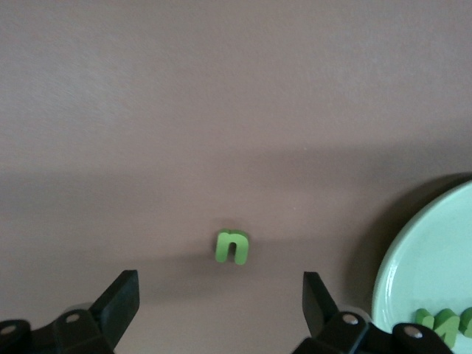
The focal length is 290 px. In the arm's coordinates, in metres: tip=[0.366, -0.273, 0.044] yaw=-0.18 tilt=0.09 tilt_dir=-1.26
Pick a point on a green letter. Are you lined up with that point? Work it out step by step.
Green letter: pixel (226, 236)
Spot straight below the gripper: (221, 254)
Offset right in the picture ≈ 0.005 m
Offset up in the picture ≈ 0.014 m
Picture right, in the arm's axes = (cos(yaw), sin(yaw)) = (cos(-0.18), sin(-0.18)) = (0.984, -0.179)
Picture up, in the arm's axes = (-sin(yaw), cos(yaw)) = (0.179, 0.984)
Move = offset right × picture right + offset up × picture up = 0.005 × (0.984, -0.179) + 0.014 × (0.179, 0.984) = (0.007, 0.013) m
New position = tip + move = (0.366, -0.273) + (0.007, 0.013) = (0.373, -0.260) m
Distance to move = √(0.007² + 0.013²) = 0.015 m
Lined up (within 0.02 m)? 0.015 < 0.02, so yes
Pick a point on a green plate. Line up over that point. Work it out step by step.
Green plate: pixel (425, 272)
Spot straight below the gripper: (221, 254)
Offset right in the picture ≈ 0.161 m
Offset up in the picture ≈ -0.024 m
Picture right, in the arm's axes = (cos(yaw), sin(yaw)) = (cos(-0.18), sin(-0.18)) = (0.984, -0.179)
Picture up, in the arm's axes = (-sin(yaw), cos(yaw)) = (0.179, 0.984)
Move = offset right × picture right + offset up × picture up = 0.161 × (0.984, -0.179) + (-0.024) × (0.179, 0.984) = (0.154, -0.052) m
New position = tip + move = (0.366, -0.273) + (0.154, -0.052) = (0.520, -0.325) m
Distance to move = √(0.154² + (-0.052)²) = 0.163 m
Lined up before the move (within 0.02 m)? 0.163 ≥ 0.02, so no
